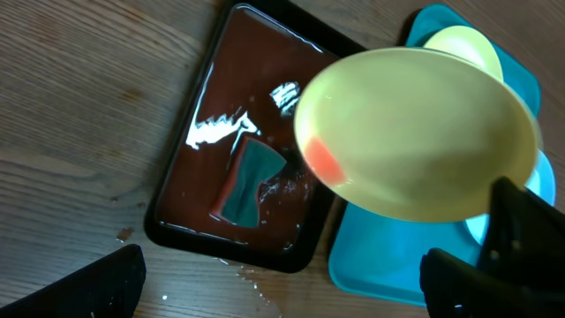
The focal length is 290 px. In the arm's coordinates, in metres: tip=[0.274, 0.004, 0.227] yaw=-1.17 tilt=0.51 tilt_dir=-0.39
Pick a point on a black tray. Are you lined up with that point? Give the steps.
Black tray: at (177, 168)
Going straight down, the gripper lands at: (203, 168)
Error right in the picture: about -0.028 m
Error up in the picture: about 0.001 m
Picture right, in the arm's axes = (cos(yaw), sin(yaw)) = (cos(-1.17), sin(-1.17)) = (0.390, -0.921)
Picture up, in the arm's axes = (-sin(yaw), cos(yaw)) = (0.921, 0.390)
Move = error right * picture right + error up * picture up = -0.028 * (0.390, -0.921) + 0.001 * (0.921, 0.390) = (-0.010, 0.026) m
New position = tip + move = (0.274, 0.004) + (-0.010, 0.026) = (0.264, 0.030) m
Length of the move = sqrt((-0.010)^2 + 0.026^2) = 0.028 m
Lined up (within 0.02 m)? 0.028 >= 0.02, so no
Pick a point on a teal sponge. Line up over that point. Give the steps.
Teal sponge: at (249, 180)
Going straight down, the gripper lands at: (203, 168)
Error right in the picture: about 0.050 m
Error up in the picture: about -0.016 m
Picture right, in the arm's axes = (cos(yaw), sin(yaw)) = (cos(-1.17), sin(-1.17)) = (0.390, -0.921)
Picture up, in the arm's axes = (-sin(yaw), cos(yaw)) = (0.921, 0.390)
Move = error right * picture right + error up * picture up = 0.050 * (0.390, -0.921) + (-0.016) * (0.921, 0.390) = (0.005, -0.052) m
New position = tip + move = (0.274, 0.004) + (0.005, -0.052) = (0.279, -0.048) m
Length of the move = sqrt(0.005^2 + (-0.052)^2) = 0.052 m
Lined up to begin with (within 0.02 m)? 0.052 >= 0.02, so no
